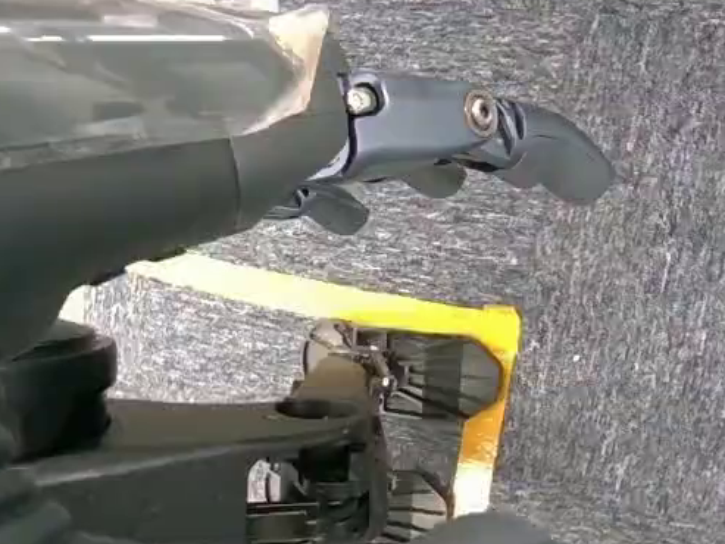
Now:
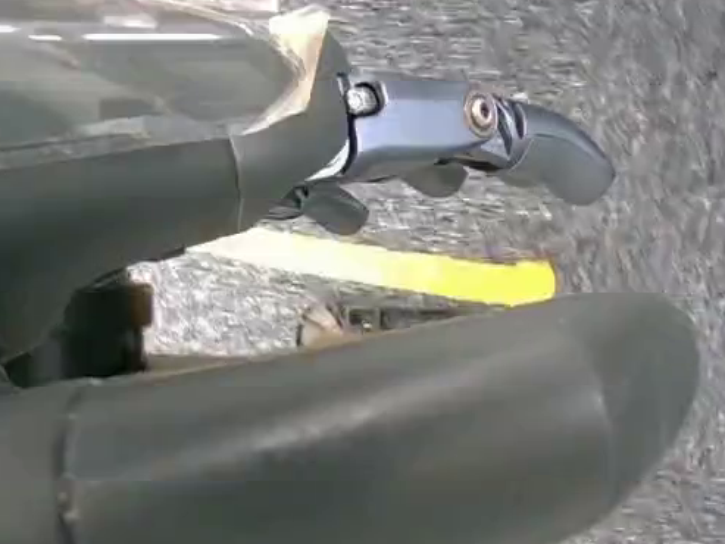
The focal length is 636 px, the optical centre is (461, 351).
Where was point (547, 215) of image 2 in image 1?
[514, 261]
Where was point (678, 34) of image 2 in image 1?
[642, 90]
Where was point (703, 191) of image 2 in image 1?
[664, 243]
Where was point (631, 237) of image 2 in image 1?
[594, 285]
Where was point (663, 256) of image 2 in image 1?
[626, 305]
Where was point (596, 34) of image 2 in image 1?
[562, 87]
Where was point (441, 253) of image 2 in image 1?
[412, 295]
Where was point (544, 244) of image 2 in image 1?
[511, 290]
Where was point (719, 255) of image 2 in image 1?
[680, 305]
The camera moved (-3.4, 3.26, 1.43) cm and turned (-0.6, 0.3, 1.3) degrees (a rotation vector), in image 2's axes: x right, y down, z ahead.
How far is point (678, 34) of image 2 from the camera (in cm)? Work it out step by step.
In image 1: (642, 90)
Lens distortion: small
Corrected for the turn = (642, 90) rotated by (0.6, -0.3, -1.3) degrees = (633, 79)
Disparity in x = 633 - 678 = -45 px
Pixels from centre = 633 - 461 = 172 px
Depth = (focal length * move right - pixels from centre * move ahead) / disparity = (636 * (-3.4) - 172 * 1.43) / (-45) = (-2162.4 - 245.96) / (-45) = -2408.36 / (-45) = 53.5 cm
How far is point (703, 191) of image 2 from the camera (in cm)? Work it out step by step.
In image 1: (664, 243)
Lens distortion: small
Corrected for the turn = (664, 243) rotated by (0.6, -0.3, -1.3) degrees = (658, 232)
Disparity in x = 658 - 703 = -45 px
Pixels from centre = 658 - 461 = 197 px
Depth = (focal length * move right - pixels from centre * move ahead) / disparity = (636 * (-3.4) - 197 * 1.43) / (-45) = (-2162.4 - 281.71) / (-45) = -2444.11 / (-45) = 54.3 cm
